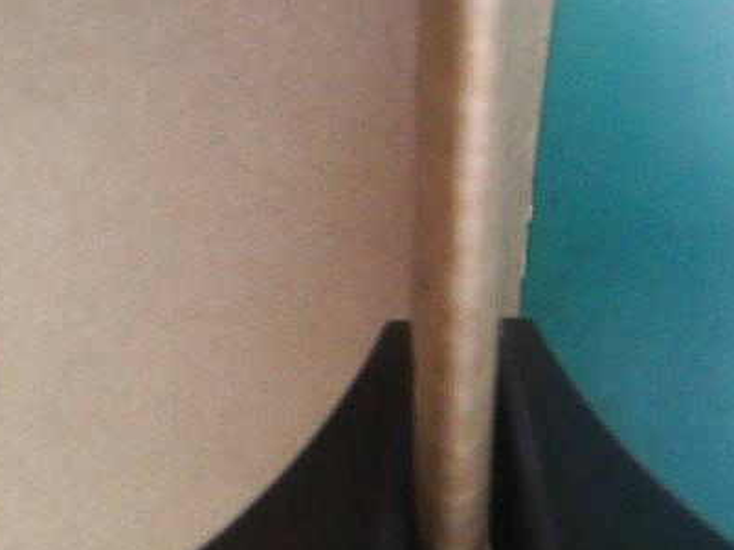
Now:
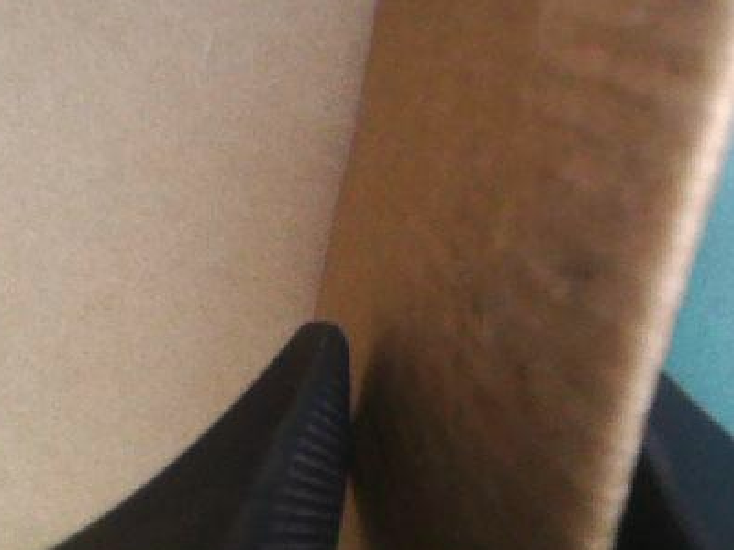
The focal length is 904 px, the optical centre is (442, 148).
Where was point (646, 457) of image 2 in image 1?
on the gripper
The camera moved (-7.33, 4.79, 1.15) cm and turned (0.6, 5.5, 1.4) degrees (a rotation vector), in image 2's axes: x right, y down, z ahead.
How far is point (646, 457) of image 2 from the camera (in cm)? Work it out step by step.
Match in image 1: it moves with the camera, so can't triangulate
Depth by eye ≈ 8.5 cm
